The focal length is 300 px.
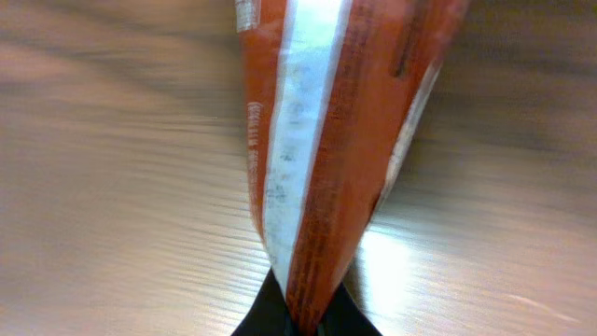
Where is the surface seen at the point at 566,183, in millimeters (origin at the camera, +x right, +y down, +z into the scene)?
(79, 5, 87)

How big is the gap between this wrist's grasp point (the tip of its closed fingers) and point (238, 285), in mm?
43

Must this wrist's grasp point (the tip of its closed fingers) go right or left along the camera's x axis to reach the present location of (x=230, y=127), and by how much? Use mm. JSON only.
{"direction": "left", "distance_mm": 22}

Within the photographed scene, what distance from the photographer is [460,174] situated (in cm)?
9.3

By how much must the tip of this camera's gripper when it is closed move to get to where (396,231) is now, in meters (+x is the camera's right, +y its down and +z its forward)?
(0.035, -0.012, 0.009)

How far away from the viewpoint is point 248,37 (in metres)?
0.089

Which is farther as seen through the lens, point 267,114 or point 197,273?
point 197,273

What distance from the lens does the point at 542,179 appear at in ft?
0.290

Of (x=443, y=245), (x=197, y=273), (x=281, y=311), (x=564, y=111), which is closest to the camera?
(x=281, y=311)

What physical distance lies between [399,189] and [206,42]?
0.254 ft

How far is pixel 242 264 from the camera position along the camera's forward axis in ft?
0.403

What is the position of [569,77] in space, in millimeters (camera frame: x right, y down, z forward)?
(72, -23, 79)

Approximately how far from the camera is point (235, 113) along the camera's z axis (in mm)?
101

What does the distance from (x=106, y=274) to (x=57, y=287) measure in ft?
0.117

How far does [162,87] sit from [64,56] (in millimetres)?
39

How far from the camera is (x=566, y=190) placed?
0.088 meters

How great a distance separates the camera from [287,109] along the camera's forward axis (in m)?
0.085

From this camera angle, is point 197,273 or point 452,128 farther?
point 197,273

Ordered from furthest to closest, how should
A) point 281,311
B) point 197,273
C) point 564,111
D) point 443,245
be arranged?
point 197,273 → point 443,245 → point 564,111 → point 281,311

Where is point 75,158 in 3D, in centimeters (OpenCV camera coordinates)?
(-9.0, -0.3, 12.2)

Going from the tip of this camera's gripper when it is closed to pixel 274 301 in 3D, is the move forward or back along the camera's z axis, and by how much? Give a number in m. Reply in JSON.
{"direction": "back", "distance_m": 0.031}

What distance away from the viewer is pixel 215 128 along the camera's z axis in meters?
0.104

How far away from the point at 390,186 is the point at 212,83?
6.7 centimetres

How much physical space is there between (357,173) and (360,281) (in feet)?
0.170

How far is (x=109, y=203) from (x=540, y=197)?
6.16 inches

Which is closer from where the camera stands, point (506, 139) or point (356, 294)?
point (506, 139)

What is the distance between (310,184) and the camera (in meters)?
0.083
